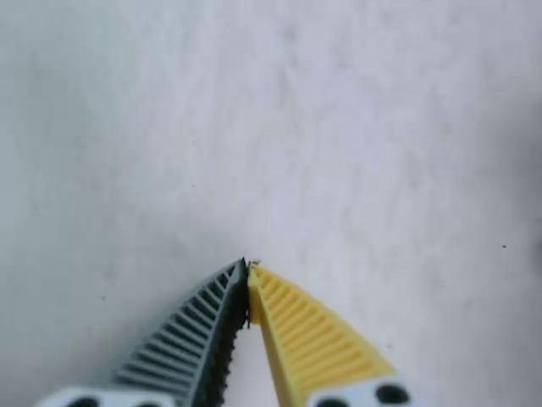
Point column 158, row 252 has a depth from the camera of six inches.
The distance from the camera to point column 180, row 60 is six inches.
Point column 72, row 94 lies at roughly six inches from the camera.
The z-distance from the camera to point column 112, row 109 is six inches.
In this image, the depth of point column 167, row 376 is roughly three inches.
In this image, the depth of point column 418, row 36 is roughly six inches.
